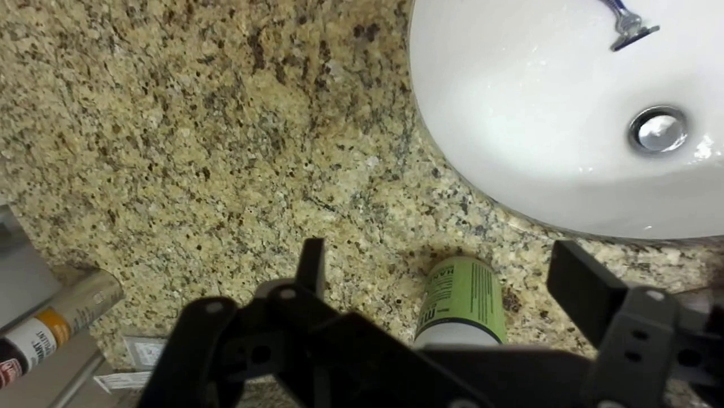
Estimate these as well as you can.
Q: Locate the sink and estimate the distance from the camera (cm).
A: [509, 124], 44.8 centimetres
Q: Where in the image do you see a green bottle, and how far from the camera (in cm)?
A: [461, 295], 31.6 centimetres
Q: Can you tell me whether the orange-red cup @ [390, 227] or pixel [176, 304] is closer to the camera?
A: not found
